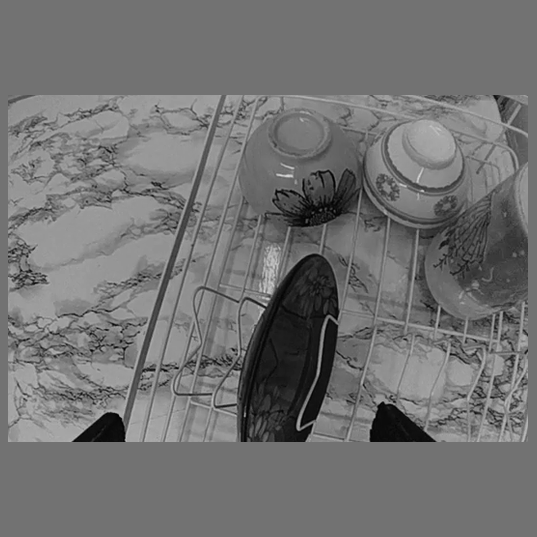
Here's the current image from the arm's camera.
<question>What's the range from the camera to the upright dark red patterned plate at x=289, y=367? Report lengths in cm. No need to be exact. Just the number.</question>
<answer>20</answer>
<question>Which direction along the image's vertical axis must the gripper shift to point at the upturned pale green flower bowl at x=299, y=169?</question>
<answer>up</answer>
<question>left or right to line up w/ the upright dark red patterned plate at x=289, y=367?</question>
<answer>right</answer>
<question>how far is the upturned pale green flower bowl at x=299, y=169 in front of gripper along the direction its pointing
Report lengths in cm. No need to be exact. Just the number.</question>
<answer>20</answer>
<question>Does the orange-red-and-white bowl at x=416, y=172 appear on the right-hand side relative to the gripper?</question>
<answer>Yes.</answer>
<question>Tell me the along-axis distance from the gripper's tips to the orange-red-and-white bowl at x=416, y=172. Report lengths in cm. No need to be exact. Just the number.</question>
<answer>19</answer>
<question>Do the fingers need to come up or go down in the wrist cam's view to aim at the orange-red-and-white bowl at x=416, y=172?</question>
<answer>up</answer>
